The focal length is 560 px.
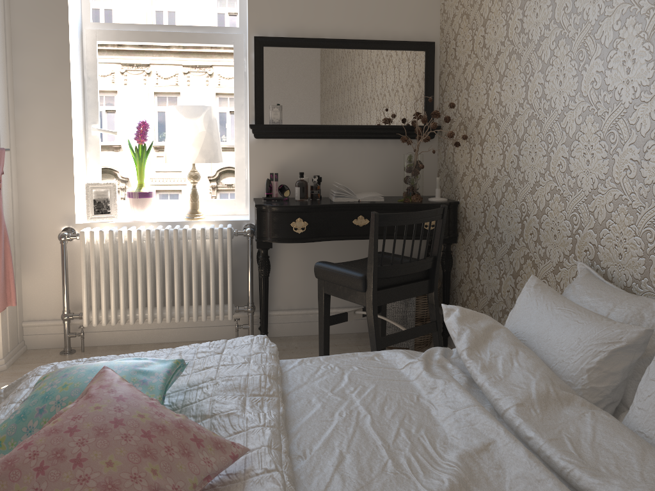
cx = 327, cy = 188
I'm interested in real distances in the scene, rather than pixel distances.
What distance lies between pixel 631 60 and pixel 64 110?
270 centimetres

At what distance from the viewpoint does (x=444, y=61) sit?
3.28 metres

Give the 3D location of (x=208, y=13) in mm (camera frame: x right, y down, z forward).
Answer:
(-716, -1060, 3405)

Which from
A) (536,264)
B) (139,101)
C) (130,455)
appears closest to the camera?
(130,455)

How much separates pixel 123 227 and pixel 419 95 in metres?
1.85

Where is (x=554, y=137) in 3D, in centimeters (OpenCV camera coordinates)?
(86, -20, 214)

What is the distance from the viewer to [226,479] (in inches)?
40.8

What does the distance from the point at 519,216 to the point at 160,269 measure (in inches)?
73.3

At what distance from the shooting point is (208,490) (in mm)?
1016

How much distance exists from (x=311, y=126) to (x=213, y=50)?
79cm

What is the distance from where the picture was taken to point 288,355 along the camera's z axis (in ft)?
9.93

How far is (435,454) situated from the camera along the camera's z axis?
119cm

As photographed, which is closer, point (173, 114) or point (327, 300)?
point (327, 300)

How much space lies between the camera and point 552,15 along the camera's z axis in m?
2.15

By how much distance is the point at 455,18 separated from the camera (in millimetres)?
3106

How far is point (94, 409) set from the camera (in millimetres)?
987

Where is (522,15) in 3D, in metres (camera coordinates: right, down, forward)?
(0.82, -0.73, 2.37)

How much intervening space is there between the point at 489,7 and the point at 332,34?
0.93 m

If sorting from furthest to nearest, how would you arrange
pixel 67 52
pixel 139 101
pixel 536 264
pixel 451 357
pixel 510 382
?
pixel 139 101 → pixel 67 52 → pixel 536 264 → pixel 451 357 → pixel 510 382

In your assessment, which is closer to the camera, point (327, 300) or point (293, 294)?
point (327, 300)

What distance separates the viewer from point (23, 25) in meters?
2.99

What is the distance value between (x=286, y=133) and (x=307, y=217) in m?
0.58

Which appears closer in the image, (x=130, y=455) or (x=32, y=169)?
(x=130, y=455)
